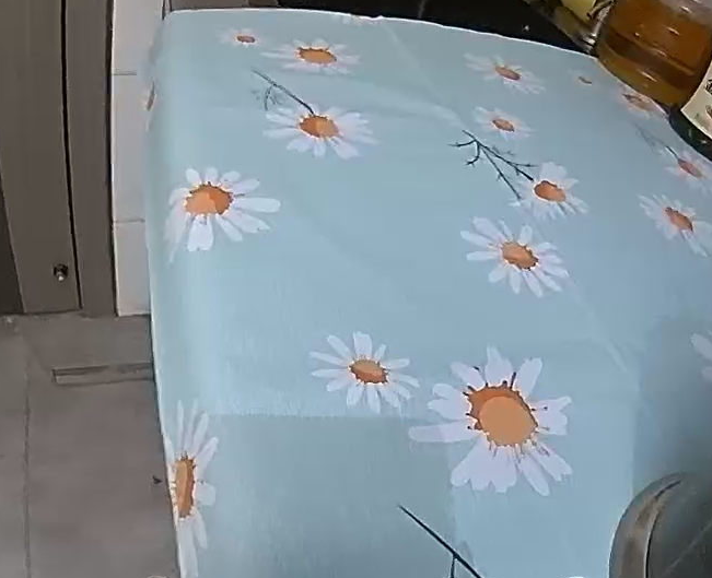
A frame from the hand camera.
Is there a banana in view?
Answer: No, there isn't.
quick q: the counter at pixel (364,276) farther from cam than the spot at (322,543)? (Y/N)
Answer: Y.
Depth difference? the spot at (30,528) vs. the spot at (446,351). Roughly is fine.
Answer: 74 centimetres.
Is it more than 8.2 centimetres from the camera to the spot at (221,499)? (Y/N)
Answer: Y.
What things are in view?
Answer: I can see a light blue cover with a daisy print, containers of amber liquid, part of a dark bottle with a label, a grey door or panel, a tiled floor, and a rounded grey object at the lower right.
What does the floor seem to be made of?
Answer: The floor seems to be made of grey tiles.
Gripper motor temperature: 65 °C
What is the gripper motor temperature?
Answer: The gripper motor temperature is 65 °C.
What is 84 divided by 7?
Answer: 84 divided by 7 is 12.
